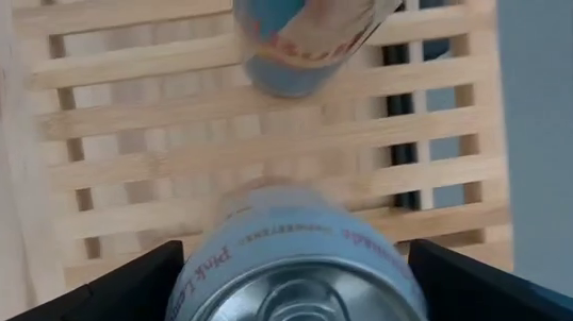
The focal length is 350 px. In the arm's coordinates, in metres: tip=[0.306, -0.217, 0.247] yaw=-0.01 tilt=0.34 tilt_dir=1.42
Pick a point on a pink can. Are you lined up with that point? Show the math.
Pink can: at (296, 303)
Going straight down, the gripper lands at: (300, 251)
Error right in the picture ≈ -0.006 m
Error up in the picture ≈ -0.004 m
Picture right, in the arm's axes = (cos(yaw), sin(yaw)) = (cos(-0.01), sin(-0.01)) = (1.000, -0.010)
Picture up, in the arm's axes = (-sin(yaw), cos(yaw)) = (0.010, 1.000)
Move = error right × picture right + error up × picture up = -0.006 × (1.000, -0.010) + (-0.004) × (0.010, 1.000) = (-0.006, -0.004) m
Target = tip + move = (0.306, -0.217) + (-0.006, -0.004) = (0.300, -0.221) m
Length of the move = √((-0.006)² + (-0.004)²) = 0.007 m
Lined up (within 0.02 m)? 0.007 < 0.02, so yes
